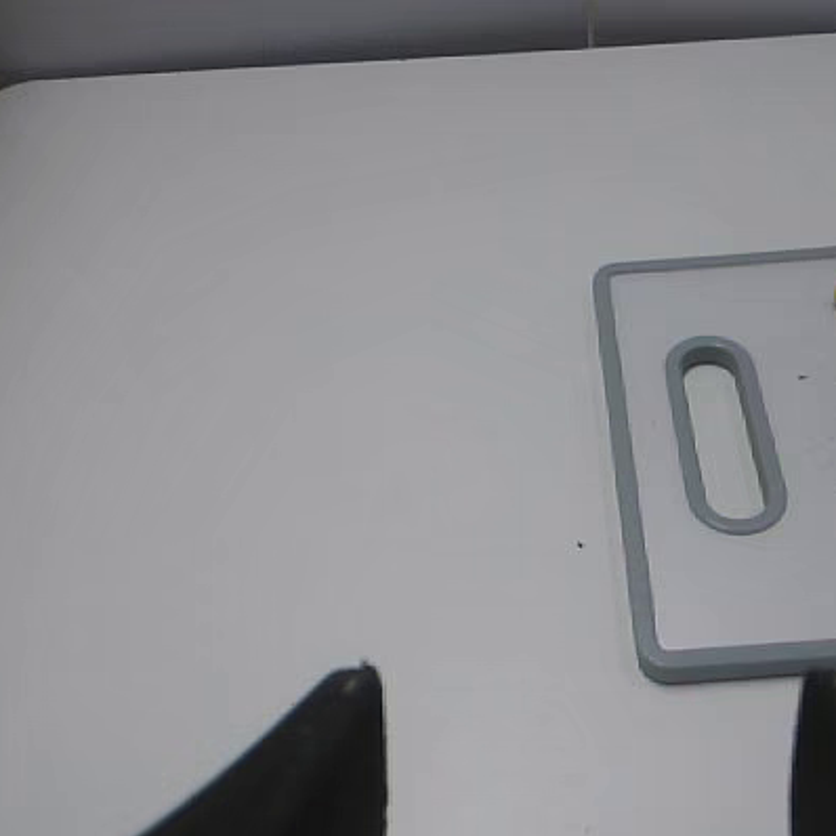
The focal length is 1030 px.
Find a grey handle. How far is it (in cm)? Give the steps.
Location: (698, 351)
Opposite edges: (678, 447), (768, 424)
Span in the image = sqrt((768 - 678)**2 + (447 - 424)**2) = 93 px
Physical span ~ 3.9 cm
Distance = focal length * physical span / span in the image = 1030 * 3.9 / 93 = 43.2 cm
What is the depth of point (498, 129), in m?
0.592
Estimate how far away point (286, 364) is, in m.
0.476
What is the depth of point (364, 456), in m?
0.438
